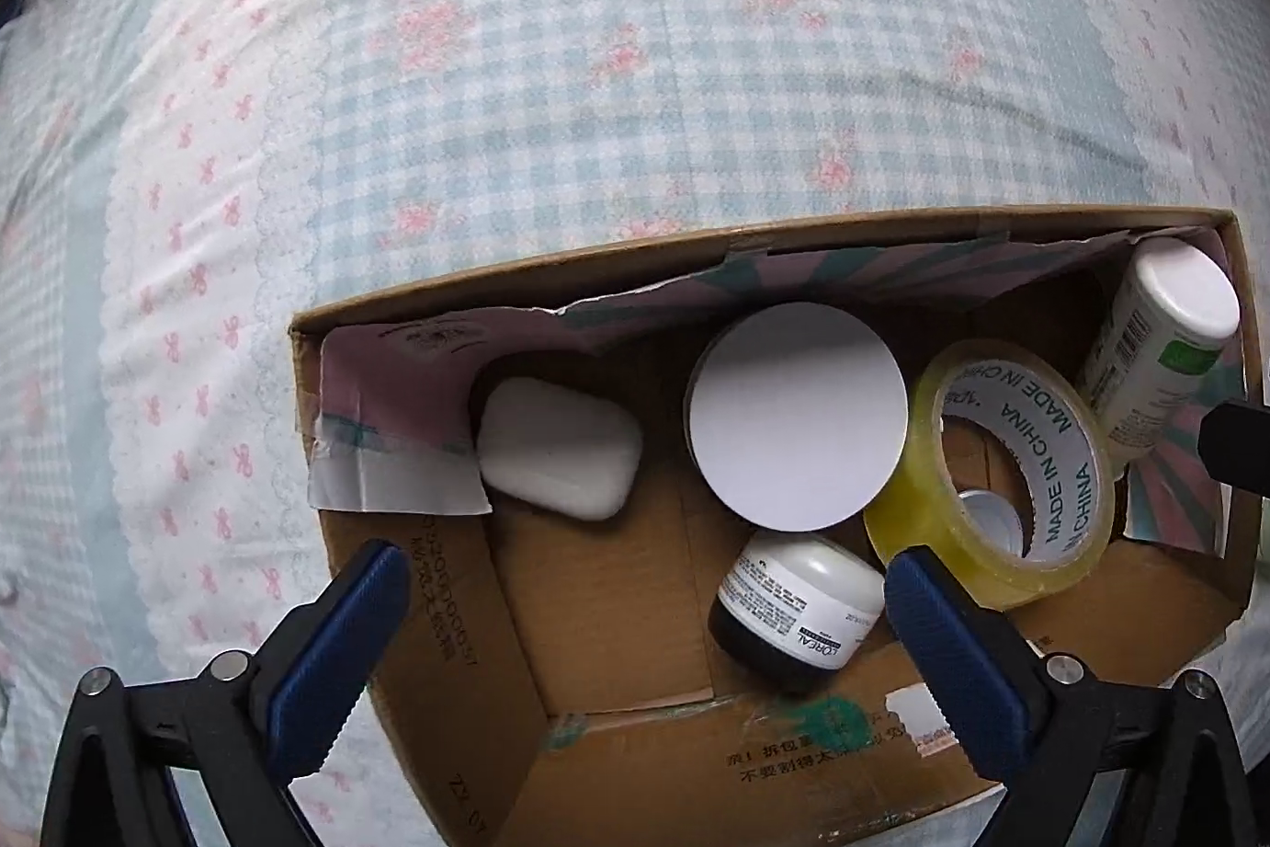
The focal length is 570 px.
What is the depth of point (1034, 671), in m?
0.062
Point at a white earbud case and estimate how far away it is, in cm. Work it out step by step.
Position in the image: (558, 450)
Edges: (477, 424), (636, 472)
Apparent span = √((636 − 477)² + (472 − 424)²) = 166 px
Physical span ≈ 5.9 cm
Distance from the camera = focal length × physical span ÷ apparent span = 570 × 5.9 ÷ 166 = 20.3 cm
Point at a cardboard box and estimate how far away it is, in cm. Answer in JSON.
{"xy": [502, 761], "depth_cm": 15.6}
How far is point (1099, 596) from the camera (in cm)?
17.3
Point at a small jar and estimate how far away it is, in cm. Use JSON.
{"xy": [791, 614], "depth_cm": 16.2}
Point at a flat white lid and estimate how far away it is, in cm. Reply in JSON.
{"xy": [797, 417], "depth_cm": 15.9}
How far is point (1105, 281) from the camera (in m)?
0.196
